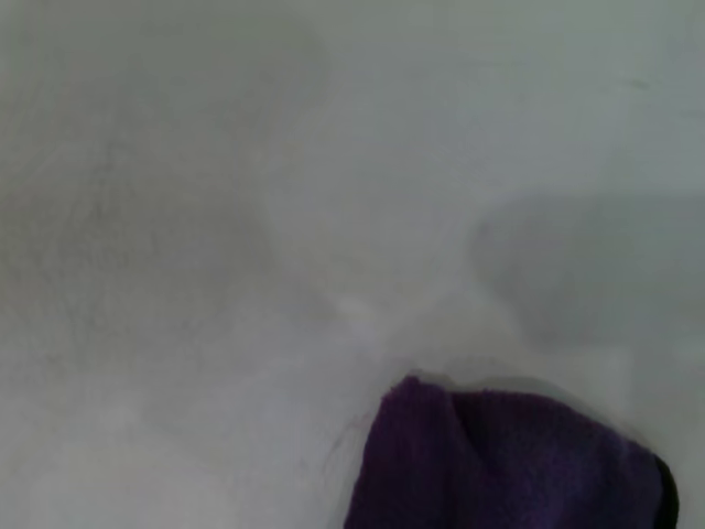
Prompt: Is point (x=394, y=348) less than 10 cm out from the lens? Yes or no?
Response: No.

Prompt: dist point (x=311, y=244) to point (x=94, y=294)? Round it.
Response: 8 cm.

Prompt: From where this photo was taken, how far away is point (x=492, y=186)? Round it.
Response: 26 cm.

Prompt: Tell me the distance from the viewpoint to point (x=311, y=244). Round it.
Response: 25 cm.

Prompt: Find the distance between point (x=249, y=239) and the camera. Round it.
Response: 24 cm.

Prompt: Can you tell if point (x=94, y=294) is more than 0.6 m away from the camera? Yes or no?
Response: No.

